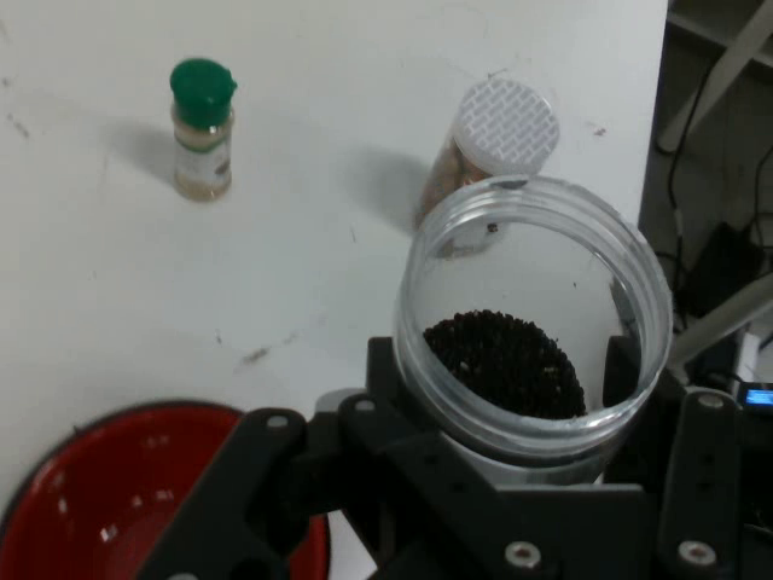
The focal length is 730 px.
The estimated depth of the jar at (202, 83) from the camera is 0.427 metres.
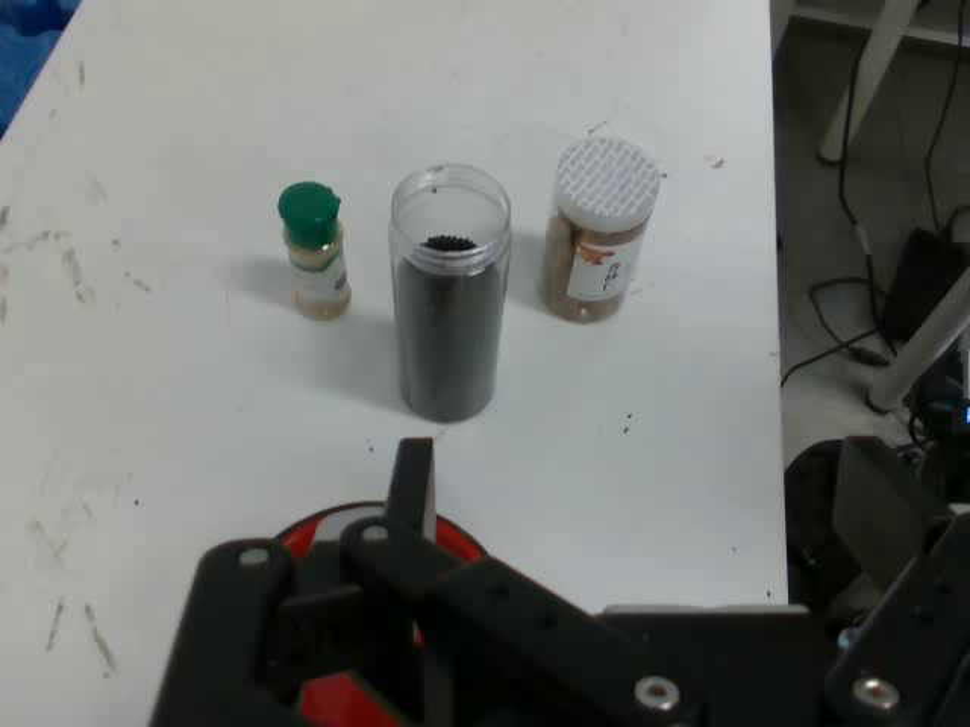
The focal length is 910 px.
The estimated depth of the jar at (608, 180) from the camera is 0.557 metres.
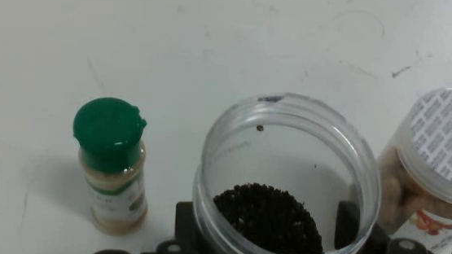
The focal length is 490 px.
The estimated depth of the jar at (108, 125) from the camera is 0.258 metres.
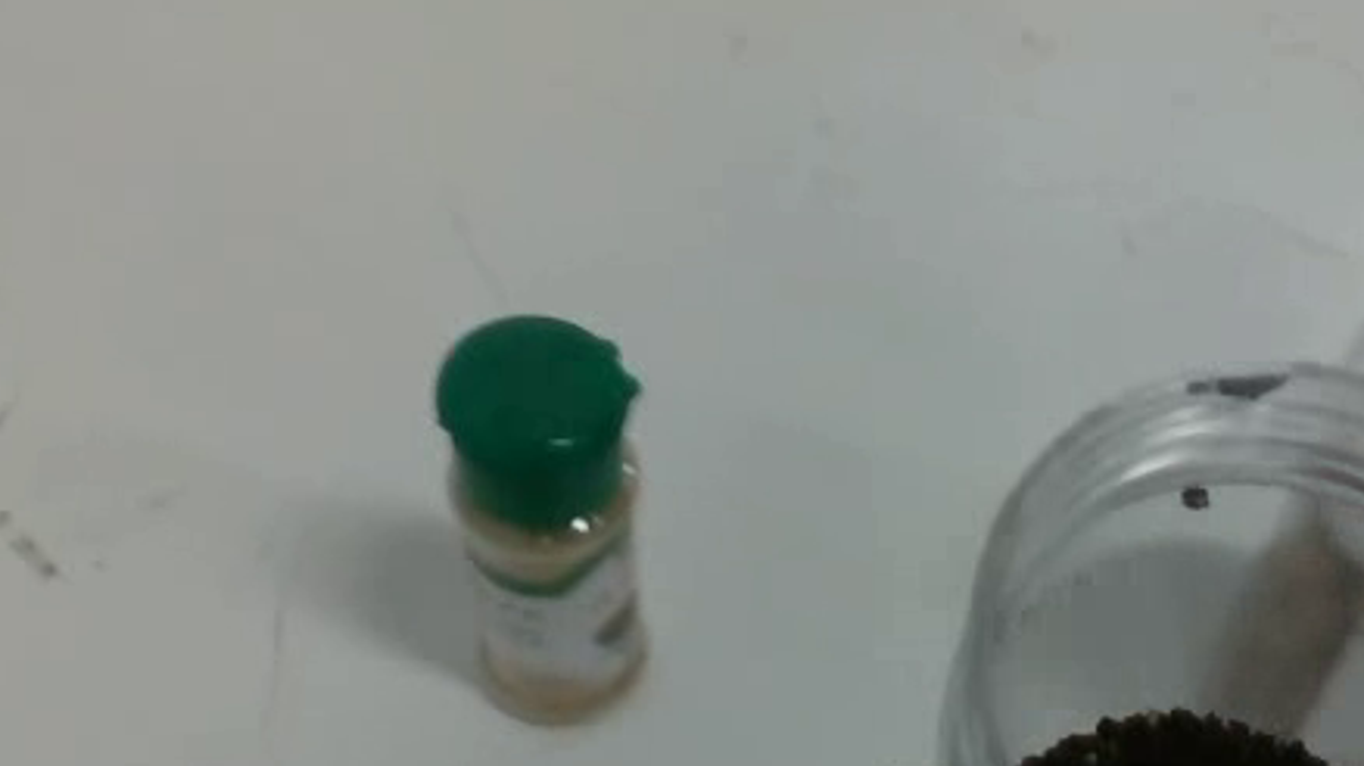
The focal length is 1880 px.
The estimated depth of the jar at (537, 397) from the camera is 0.356 metres.
